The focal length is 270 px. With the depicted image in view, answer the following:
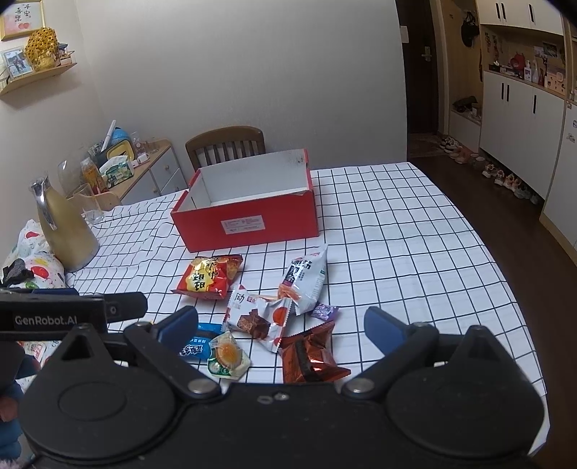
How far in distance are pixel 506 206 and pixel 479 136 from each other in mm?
832

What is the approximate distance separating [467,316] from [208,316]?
16.15 inches

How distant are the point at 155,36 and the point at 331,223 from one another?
50.41 inches

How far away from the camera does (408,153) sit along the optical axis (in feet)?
7.726

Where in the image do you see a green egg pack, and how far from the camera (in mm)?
[227,355], 325 mm

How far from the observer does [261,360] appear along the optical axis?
0.346 m

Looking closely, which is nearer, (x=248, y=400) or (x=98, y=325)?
(x=248, y=400)

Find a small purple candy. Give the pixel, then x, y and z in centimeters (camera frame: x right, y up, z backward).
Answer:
(325, 311), at (6.1, -9.5, -37.6)

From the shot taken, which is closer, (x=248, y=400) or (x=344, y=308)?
(x=248, y=400)

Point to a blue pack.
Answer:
(197, 344)

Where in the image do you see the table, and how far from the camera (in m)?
(397, 234), 0.486 m

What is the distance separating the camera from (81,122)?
3.134 feet

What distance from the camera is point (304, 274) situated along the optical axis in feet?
1.346

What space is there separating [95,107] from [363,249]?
59.24 inches

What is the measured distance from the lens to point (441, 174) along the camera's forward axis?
203.5 centimetres

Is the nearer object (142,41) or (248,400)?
(248,400)

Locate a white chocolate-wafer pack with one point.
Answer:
[258,315]

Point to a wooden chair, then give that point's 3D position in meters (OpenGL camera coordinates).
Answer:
(225, 144), at (-0.298, 0.528, -1.313)

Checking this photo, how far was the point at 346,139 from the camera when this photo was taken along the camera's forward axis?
1313 millimetres

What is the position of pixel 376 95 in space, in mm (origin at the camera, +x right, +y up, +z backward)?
(471, 759, -1143)

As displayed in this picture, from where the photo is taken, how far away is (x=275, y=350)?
0.344 metres

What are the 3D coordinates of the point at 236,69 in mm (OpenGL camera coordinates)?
(-221, 844, -1071)

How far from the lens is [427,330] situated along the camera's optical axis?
80 mm
